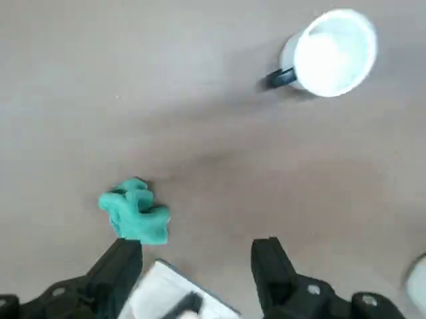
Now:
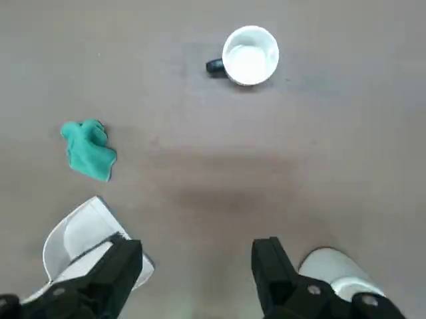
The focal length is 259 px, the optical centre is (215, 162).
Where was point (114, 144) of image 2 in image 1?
[161, 197]
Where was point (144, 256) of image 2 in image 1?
[226, 306]
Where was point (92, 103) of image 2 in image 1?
[124, 158]
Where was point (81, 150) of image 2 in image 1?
[132, 223]
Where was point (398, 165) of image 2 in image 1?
out of view
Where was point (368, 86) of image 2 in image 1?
out of view
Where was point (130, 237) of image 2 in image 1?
[207, 293]
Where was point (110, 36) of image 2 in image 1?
[124, 69]
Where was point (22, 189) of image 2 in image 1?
[69, 272]
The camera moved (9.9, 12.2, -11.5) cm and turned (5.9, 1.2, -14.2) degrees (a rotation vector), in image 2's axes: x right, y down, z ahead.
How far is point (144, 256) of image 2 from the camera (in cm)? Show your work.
Match in image 1: (226, 306)
Lens distortion: small
Without the rotation = (226, 306) rotated by (-5.9, -1.2, 14.2) degrees = (180, 341)
Parallax in y = 341 - 256 = 85 px
Pixels from centre = 341 - 162 = 179 px
Depth = (focal length · move down - pixels from centre · move ahead) / parallax = (259 · 12.2 - 179 · (-11.5)) / 85 = (3159.8 - (-2058.5)) / 85 = 5218.3 / 85 = 61.4 cm
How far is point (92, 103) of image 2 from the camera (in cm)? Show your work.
Match in image 1: (124, 158)
Lens distortion: small
Without the rotation = (124, 158) rotated by (-5.9, -1.2, 14.2) degrees = (118, 161)
Parallax in y = 161 - 103 = 58 px
Pixels from centre = 161 - 162 = -1 px
Depth = (focal length · move down - pixels from centre · move ahead) / parallax = (259 · 12.2 - (-1) · (-11.5)) / 58 = (3159.8 - 11.5) / 58 = 3148.3 / 58 = 54.3 cm
